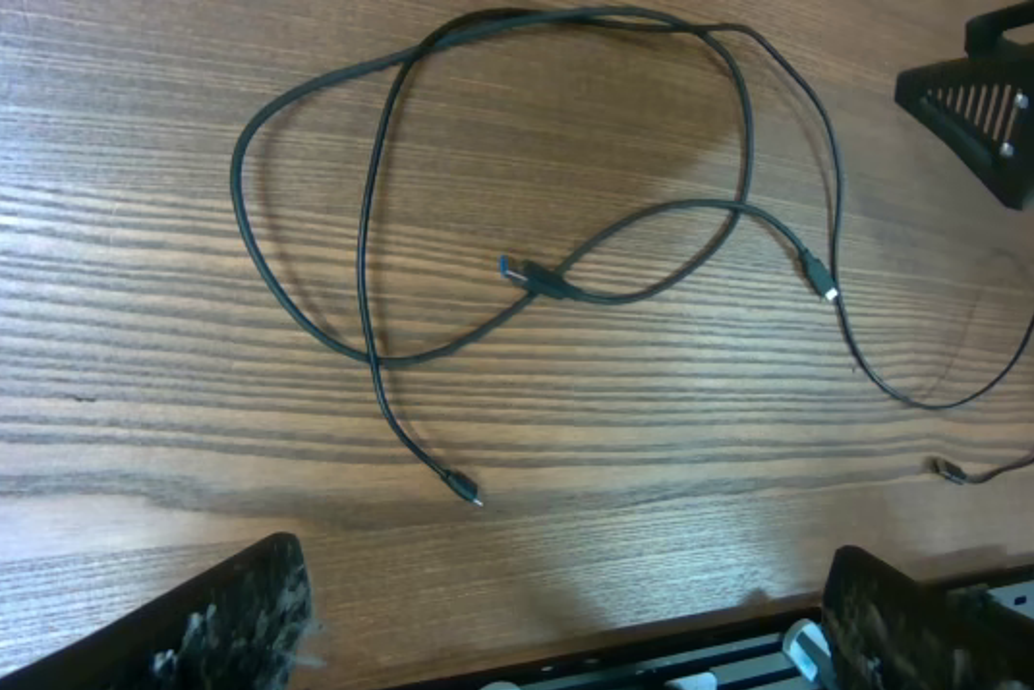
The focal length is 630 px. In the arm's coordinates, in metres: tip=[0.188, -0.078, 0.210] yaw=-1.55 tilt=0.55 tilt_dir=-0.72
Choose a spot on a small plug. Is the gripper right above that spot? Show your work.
Small plug: pixel (816, 271)
Spot straight below the gripper: (393, 393)
Offset right in the picture ~ 0.260 m
Offset up in the picture ~ 0.068 m
Picture right, in the arm's axes = (cos(yaw), sin(yaw)) = (cos(-1.55), sin(-1.55)) = (0.021, -1.000)
Picture up, in the arm's axes = (-sin(yaw), cos(yaw)) = (1.000, 0.021)
Move = offset right * picture right + offset up * picture up = 0.260 * (0.021, -1.000) + 0.068 * (1.000, 0.021) = (0.073, -0.259) m
Target = tip + move = (0.188, -0.078) + (0.073, -0.259) = (0.261, -0.337) m
Length of the move = sqrt(0.073**2 + (-0.259)**2) = 0.269 m
Lined up (within 0.02 m)? 0.269 >= 0.02, so no
